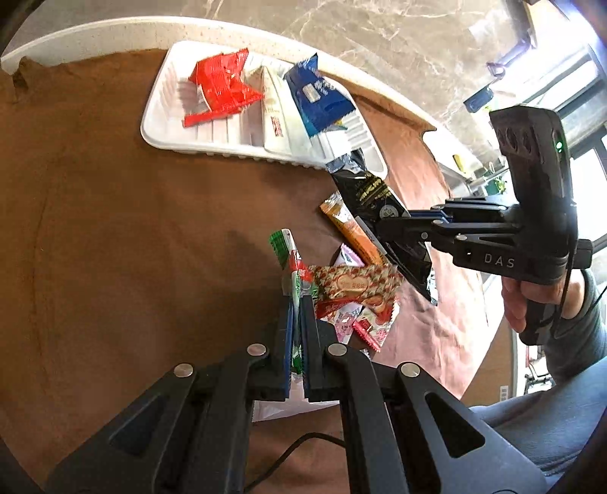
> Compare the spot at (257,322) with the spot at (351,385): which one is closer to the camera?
spot at (351,385)
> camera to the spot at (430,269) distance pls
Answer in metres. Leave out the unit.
0.182
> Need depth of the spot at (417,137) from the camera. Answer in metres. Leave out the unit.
0.501
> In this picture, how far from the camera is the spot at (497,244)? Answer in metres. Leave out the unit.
0.101
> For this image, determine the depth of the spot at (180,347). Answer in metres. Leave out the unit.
0.134
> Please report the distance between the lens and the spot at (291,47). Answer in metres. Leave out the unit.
0.268
